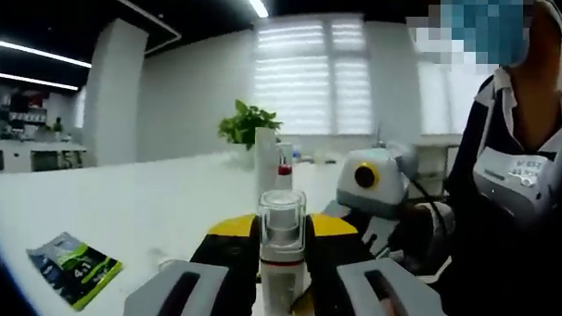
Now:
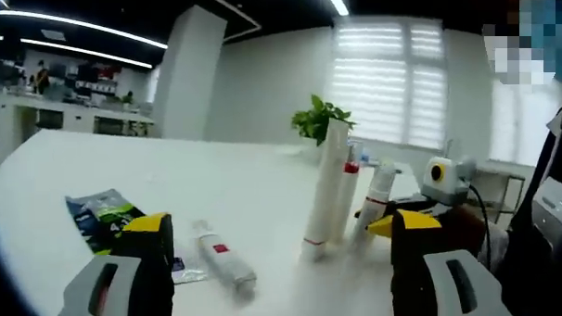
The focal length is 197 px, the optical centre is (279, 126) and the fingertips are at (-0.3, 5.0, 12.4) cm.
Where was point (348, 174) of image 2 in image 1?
[282, 176]
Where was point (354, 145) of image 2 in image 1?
[283, 148]
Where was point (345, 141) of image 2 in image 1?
[274, 147]
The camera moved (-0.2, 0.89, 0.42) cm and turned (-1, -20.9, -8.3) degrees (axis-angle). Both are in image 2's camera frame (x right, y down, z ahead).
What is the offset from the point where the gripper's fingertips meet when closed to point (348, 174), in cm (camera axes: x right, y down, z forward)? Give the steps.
In image 1: (282, 176)
Lens distortion: small
Without the rotation = (282, 176) rotated by (1, 20.9, 8.3) degrees = (349, 181)
Shift in y = 181 − 174 = 7 px, too small to triangulate
Depth ≈ 27.4 cm
Right of the camera ≈ 10.2 cm
Down from the camera ≈ 7.2 cm
From the fingertips = (right, down, depth) − fingertips = (10.2, 7.2, 27.4) − (-0.3, 5.0, 12.4) = (10.5, 2.2, 15.0) cm
Between the fingers? no
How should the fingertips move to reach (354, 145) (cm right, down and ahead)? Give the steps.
In image 1: (283, 148)
Lens distortion: small
Without the rotation = (283, 148) rotated by (1, 20.9, 8.3) degrees = (355, 152)
Shift in y = 152 − 145 = 7 px, too small to triangulate
Depth ≈ 27.9 cm
Right of the camera ≈ 11.3 cm
Down from the camera ≈ 2.8 cm
From the fingertips = (right, down, depth) − fingertips = (11.3, 2.8, 27.9) − (-0.3, 5.0, 12.4) = (11.6, -2.2, 15.5) cm
Between the fingers? no
